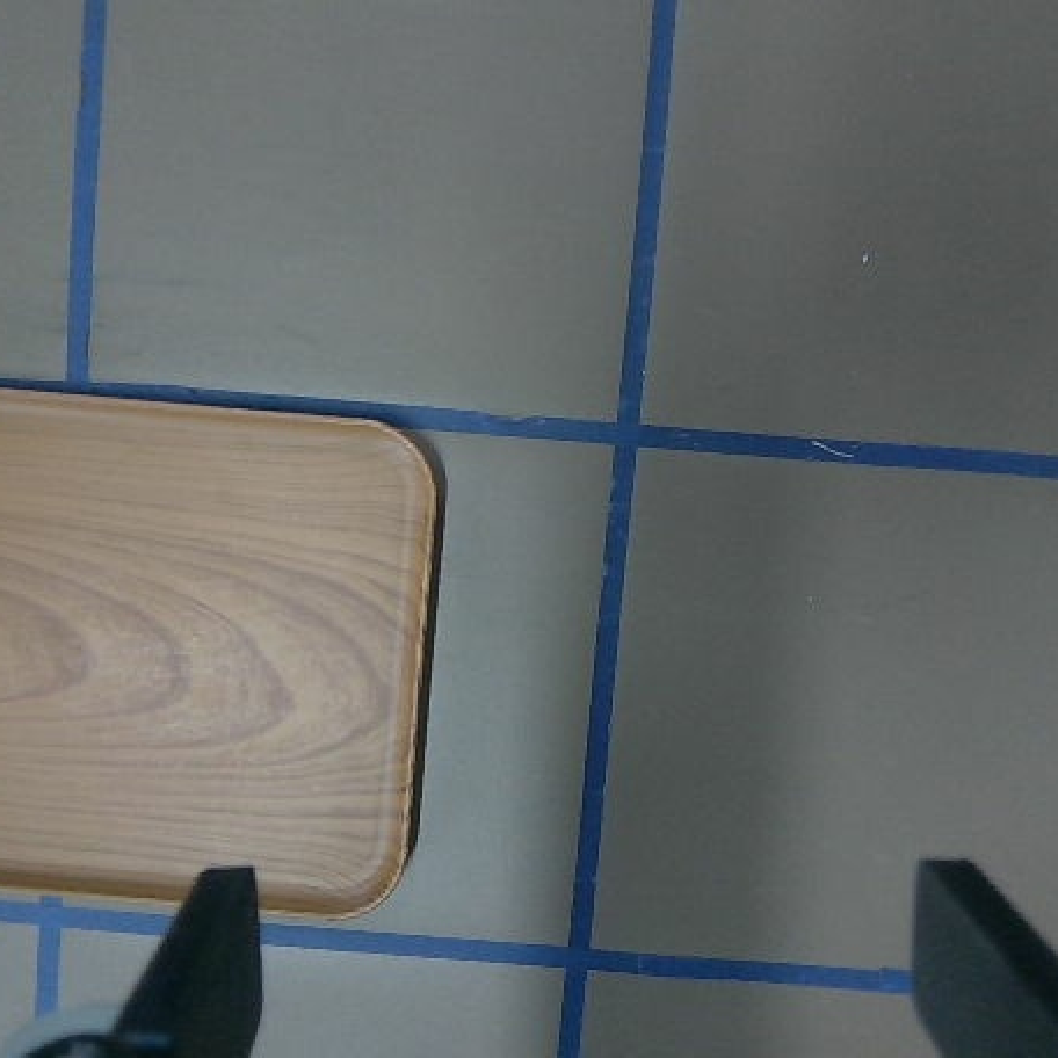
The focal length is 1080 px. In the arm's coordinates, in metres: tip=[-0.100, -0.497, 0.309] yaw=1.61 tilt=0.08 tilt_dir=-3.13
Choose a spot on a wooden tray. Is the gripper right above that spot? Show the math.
Wooden tray: pixel (80, 641)
Going straight down, the gripper lands at: (528, 609)
Gap right in the picture ≈ -0.202 m
Gap up in the picture ≈ -0.011 m
Picture right, in the arm's axes = (cos(yaw), sin(yaw)) = (cos(1.61), sin(1.61)) = (-0.039, 0.999)
Picture up, in the arm's axes = (-sin(yaw), cos(yaw)) = (-0.999, -0.039)
Move = gap right × picture right + gap up × picture up = -0.202 × (-0.039, 0.999) + (-0.011) × (-0.999, -0.039) = (0.019, -0.201) m
New position = tip + move = (-0.100, -0.497) + (0.019, -0.201) = (-0.081, -0.698) m
Distance to move = √(0.019² + (-0.201)²) = 0.202 m
Lined up (within 0.02 m)? 0.202 ≥ 0.02, so no
